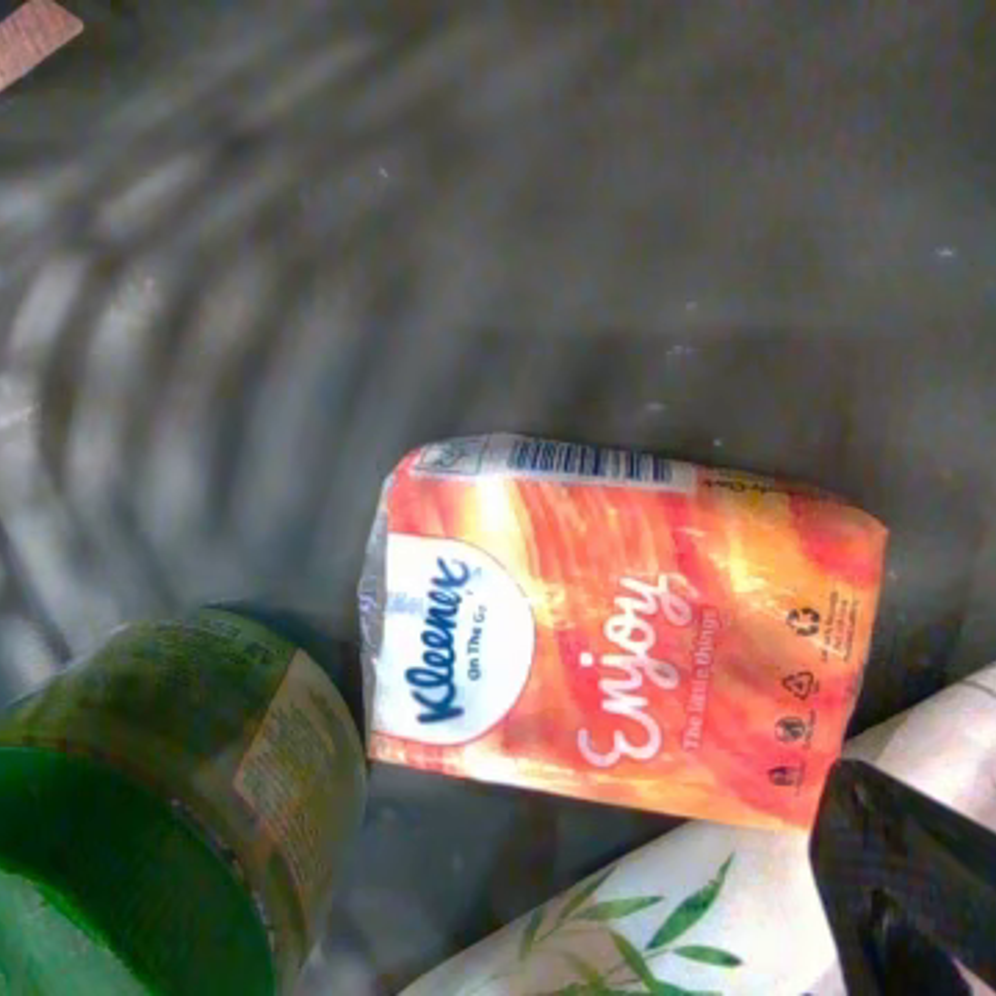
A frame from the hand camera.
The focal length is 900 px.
How much is the width of the orange packet seen at (618, 596)? Close to 7.8 cm.
